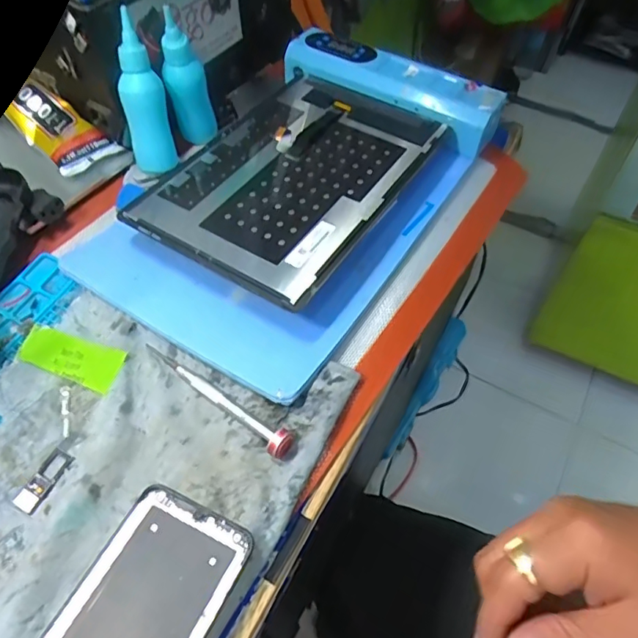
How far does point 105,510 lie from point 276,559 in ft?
0.33

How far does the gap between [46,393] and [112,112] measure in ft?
0.81

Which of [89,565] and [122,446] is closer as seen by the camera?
[89,565]

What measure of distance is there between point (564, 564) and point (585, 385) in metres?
1.12

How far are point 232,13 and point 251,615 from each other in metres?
0.50

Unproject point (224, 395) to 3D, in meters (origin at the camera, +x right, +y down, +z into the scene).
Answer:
(-0.062, 0.050, 0.344)

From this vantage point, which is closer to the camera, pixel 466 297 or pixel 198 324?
pixel 198 324

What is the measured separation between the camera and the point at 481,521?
4.235 ft

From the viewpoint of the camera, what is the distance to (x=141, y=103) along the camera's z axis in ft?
1.42

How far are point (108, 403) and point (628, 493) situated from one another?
4.104ft

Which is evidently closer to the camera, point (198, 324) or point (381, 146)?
point (198, 324)

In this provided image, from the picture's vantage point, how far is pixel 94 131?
1.519 feet

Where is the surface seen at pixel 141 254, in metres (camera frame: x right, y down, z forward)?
(-0.137, -0.050, 0.408)

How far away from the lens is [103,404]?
0.34 metres

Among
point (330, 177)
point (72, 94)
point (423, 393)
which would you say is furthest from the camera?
point (423, 393)

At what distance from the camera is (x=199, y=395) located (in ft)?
1.13

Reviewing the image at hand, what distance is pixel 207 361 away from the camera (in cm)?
35.1

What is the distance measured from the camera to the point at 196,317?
37.2 cm

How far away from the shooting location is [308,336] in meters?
0.36

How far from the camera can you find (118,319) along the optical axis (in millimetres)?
374

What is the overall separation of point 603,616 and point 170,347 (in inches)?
11.35

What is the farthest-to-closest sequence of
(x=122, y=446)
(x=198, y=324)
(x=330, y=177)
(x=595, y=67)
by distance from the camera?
1. (x=595, y=67)
2. (x=330, y=177)
3. (x=198, y=324)
4. (x=122, y=446)

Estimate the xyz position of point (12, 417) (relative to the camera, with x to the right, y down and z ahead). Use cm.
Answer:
(-19.5, 6.3, 33.7)
